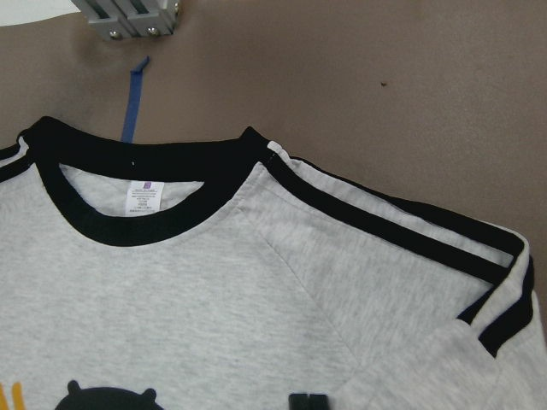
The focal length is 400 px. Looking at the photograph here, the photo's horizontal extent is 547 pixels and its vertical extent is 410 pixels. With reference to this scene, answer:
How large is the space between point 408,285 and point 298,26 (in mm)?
197

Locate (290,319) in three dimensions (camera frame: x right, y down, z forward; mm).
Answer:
(9, 69, 236)

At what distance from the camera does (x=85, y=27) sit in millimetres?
330

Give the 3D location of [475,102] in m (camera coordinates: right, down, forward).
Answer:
(0.126, -0.064, 0.247)

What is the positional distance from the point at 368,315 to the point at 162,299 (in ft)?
0.43

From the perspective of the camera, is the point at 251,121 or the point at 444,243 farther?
the point at 251,121

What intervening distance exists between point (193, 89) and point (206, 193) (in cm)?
8.5

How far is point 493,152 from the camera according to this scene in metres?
0.24

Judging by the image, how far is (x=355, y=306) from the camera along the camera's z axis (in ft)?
0.75

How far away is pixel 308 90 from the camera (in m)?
0.27

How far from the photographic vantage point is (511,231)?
222 millimetres

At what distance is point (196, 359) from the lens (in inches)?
9.52

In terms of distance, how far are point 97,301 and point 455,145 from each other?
0.829 ft

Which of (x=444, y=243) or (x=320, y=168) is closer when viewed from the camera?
(x=444, y=243)

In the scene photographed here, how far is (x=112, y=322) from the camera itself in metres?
0.26

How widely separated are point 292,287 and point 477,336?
0.10 m

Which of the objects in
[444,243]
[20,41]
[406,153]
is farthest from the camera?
[20,41]

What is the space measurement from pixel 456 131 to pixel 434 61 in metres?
0.05

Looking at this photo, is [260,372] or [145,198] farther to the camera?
[145,198]

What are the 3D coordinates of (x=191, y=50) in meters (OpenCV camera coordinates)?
(-0.063, -0.117, 0.303)

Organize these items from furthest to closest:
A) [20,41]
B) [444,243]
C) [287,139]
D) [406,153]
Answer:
1. [20,41]
2. [287,139]
3. [406,153]
4. [444,243]

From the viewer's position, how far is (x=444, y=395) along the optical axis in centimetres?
19.7

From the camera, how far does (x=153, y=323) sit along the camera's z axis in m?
0.25
